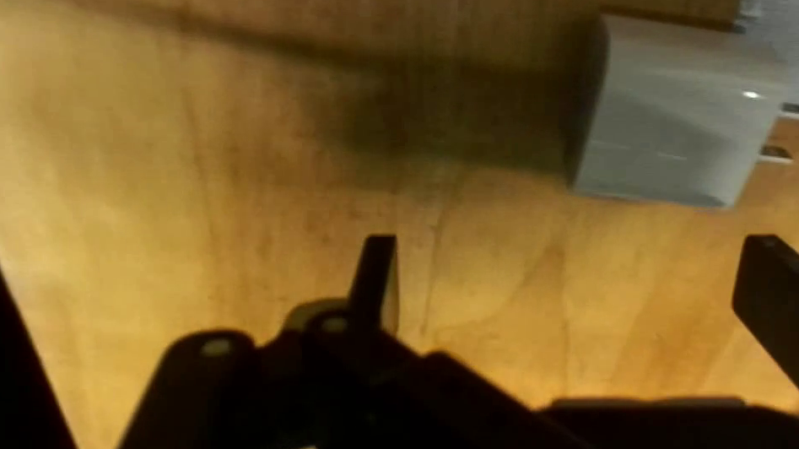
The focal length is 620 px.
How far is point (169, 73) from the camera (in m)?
0.175
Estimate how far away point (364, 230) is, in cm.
20.7
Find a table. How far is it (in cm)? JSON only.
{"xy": [134, 205], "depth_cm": 20.3}
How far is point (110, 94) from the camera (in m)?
0.180
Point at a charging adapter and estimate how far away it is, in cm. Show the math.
Pixel: (674, 117)
Endpoints: (588, 103), (771, 130)
Span in the image = sqrt((771 - 588)^2 + (130 - 103)^2) = 185 px
Actual span ≈ 4.5 cm
Distance from the camera = focal length * actual span / span in the image = 620 * 4.5 / 185 = 15.1 cm
